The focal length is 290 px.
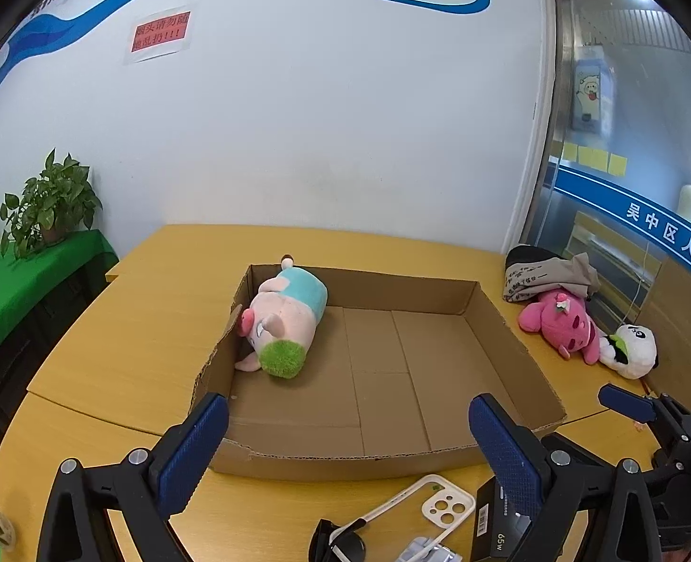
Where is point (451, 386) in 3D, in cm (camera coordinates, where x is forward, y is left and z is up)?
(41.0, -16.6, -16.1)

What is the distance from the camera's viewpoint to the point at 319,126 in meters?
0.837

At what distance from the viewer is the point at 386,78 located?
773 mm

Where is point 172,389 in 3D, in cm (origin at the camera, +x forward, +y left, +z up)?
(33.6, 24.4, -14.6)

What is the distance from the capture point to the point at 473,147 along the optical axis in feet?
2.968

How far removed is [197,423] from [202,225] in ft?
3.199

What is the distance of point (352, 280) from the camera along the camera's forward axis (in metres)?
0.534

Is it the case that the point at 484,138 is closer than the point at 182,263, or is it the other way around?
the point at 182,263

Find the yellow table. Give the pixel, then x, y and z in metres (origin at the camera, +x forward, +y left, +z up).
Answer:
(131, 343), at (0.393, 0.369, -0.097)

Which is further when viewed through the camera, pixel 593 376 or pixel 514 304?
pixel 514 304

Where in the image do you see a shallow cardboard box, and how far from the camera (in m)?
[514, 343], 0.411 m

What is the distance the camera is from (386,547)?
0.196m

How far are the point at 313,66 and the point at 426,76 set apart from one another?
0.368 meters

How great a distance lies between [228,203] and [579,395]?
1.117 m

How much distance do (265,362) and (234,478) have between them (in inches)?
5.95

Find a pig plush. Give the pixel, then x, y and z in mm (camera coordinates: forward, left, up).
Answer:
(285, 322), at (350, 74, -50)

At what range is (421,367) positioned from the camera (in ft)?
1.448

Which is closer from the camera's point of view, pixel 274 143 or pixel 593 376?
pixel 593 376

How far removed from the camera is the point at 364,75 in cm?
76.3

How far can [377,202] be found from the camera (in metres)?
0.983
